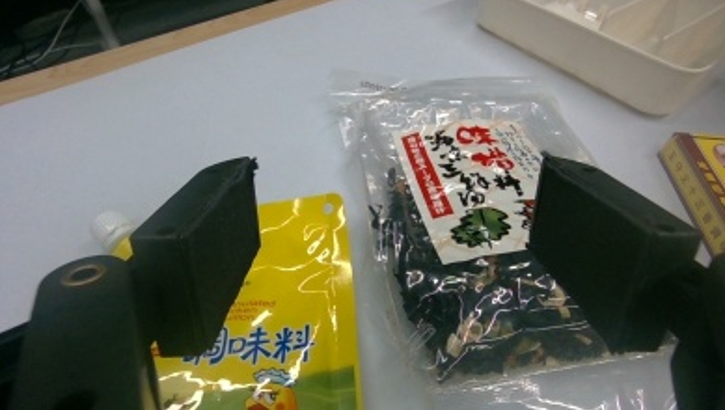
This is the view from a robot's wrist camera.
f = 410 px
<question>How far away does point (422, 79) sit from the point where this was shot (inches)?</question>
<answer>approximately 14.5 inches</answer>
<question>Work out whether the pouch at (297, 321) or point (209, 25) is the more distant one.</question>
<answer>point (209, 25)</answer>
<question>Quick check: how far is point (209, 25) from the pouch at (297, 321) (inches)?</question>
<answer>approximately 14.4 inches</answer>
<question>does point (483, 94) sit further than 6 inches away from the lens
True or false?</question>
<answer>true</answer>
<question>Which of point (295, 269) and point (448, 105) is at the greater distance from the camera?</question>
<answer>point (448, 105)</answer>
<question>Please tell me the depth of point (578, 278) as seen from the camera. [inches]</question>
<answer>approximately 3.6 inches</answer>
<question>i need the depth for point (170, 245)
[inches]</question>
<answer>approximately 2.7 inches</answer>
